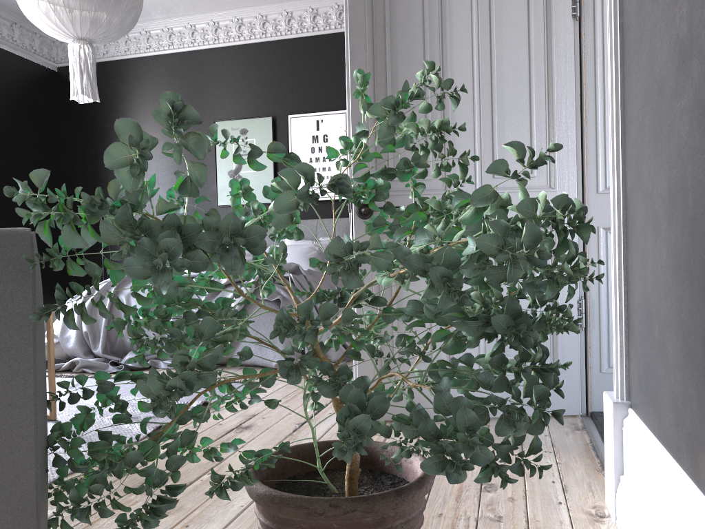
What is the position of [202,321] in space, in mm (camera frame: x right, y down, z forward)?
(-196, 58, 797)

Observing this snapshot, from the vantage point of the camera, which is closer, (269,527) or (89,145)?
(269,527)

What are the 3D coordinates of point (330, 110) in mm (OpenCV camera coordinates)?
(-267, -1983, 7289)

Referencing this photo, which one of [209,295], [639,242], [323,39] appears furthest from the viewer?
[323,39]

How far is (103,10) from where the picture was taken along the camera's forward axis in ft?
12.4

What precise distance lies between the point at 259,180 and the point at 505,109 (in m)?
5.05

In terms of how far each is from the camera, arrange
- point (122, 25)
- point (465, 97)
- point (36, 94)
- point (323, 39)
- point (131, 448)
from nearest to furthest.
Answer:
point (131, 448), point (465, 97), point (122, 25), point (323, 39), point (36, 94)

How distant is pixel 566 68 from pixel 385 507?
8.00ft

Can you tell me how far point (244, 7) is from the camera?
7.45 m

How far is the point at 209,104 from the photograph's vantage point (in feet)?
25.4

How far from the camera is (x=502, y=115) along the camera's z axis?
286 centimetres

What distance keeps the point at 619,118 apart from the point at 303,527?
4.48ft

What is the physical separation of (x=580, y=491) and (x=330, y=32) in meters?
6.53

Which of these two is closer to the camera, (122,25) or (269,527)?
(269,527)

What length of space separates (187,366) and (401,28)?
249 cm

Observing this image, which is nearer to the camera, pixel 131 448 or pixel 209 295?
pixel 131 448

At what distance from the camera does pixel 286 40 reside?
7.46m

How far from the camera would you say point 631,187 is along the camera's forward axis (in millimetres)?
1615

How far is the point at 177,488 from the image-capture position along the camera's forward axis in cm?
94

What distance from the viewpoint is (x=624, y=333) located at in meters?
1.71

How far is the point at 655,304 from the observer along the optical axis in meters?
1.38

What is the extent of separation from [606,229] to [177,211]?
2.23 meters

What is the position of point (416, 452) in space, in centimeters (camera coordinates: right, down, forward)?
(11, 30, 106)
